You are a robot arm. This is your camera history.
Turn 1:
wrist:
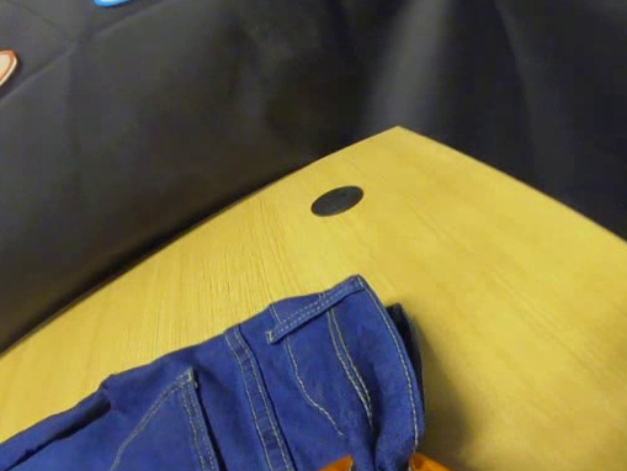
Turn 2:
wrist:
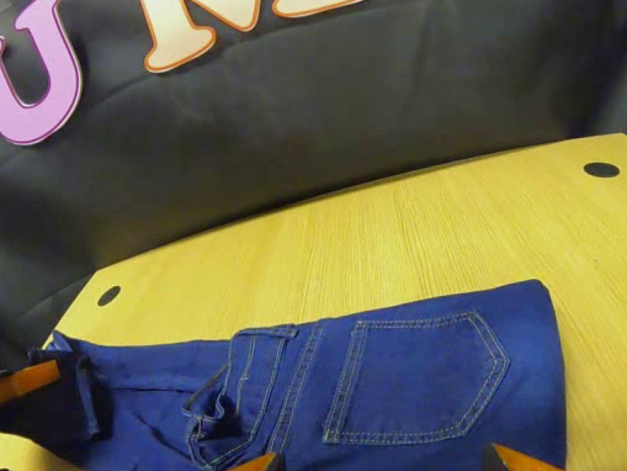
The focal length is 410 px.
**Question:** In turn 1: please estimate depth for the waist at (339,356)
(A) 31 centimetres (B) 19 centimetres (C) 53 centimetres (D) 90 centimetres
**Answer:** (B)

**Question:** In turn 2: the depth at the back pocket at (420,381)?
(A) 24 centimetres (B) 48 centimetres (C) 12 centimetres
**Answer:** (A)

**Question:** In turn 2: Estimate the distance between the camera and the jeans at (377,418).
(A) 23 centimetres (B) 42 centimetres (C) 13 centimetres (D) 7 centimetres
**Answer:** (A)

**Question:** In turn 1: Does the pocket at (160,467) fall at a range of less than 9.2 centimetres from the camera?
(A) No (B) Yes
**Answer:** (A)

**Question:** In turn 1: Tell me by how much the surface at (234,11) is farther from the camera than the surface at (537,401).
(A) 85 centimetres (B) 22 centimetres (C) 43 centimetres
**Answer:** (B)

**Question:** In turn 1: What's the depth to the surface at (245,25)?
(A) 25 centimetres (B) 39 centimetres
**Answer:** (B)

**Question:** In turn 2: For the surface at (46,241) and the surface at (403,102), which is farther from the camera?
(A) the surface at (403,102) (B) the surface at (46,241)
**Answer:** (B)

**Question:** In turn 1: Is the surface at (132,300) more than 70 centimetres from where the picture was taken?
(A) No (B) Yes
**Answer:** (A)

